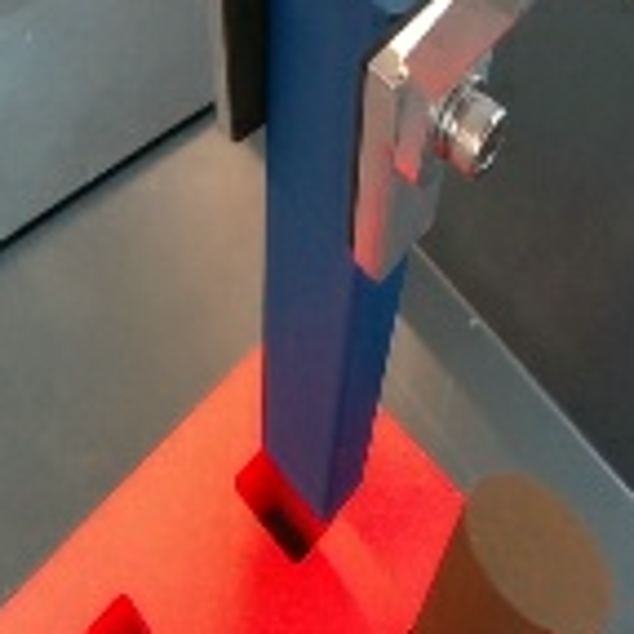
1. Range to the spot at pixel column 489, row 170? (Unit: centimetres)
34.6cm.
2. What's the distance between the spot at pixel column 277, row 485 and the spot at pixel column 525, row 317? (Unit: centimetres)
Roughly 14.5cm.
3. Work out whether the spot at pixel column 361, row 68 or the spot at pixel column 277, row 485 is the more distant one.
I'd go with the spot at pixel column 277, row 485.
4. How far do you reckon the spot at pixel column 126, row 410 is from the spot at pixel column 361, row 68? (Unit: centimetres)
Roughly 24.1cm.
